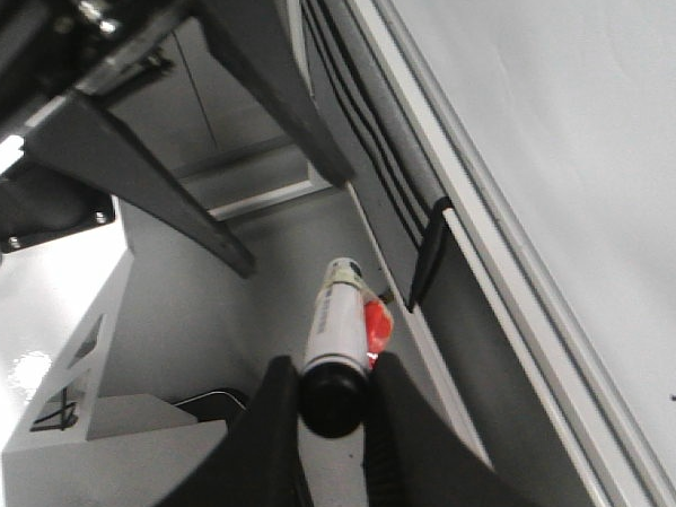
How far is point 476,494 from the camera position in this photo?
6.7 centimetres

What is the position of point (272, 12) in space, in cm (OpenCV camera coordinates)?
(-1.9, -6.8, 15.8)

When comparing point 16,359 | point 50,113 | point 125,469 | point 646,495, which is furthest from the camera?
point 125,469

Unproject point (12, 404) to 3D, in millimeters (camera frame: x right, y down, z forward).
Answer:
(-277, 129, 477)

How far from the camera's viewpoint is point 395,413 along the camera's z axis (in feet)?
0.29

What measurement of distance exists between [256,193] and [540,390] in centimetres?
106.5

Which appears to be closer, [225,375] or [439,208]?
[439,208]

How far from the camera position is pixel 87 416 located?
571 millimetres

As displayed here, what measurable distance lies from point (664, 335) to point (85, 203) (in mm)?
413

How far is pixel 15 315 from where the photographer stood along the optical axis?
470 mm

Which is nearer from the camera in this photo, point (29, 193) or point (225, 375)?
point (29, 193)

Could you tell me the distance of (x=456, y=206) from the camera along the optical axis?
447mm

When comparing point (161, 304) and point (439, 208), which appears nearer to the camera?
point (439, 208)

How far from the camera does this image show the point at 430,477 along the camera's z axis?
0.233 feet

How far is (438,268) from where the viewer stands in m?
0.63

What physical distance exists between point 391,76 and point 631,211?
29.8cm

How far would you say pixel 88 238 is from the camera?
1.521 feet

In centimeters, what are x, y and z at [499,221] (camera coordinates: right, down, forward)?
(11.0, -2.2, 37.6)

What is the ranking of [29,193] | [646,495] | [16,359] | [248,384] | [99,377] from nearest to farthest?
1. [646,495]
2. [29,193]
3. [16,359]
4. [99,377]
5. [248,384]

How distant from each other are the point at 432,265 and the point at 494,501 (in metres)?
0.57

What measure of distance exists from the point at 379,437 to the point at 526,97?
26.1 cm

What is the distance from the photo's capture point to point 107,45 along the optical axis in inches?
6.31

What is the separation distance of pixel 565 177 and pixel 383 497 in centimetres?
24.7
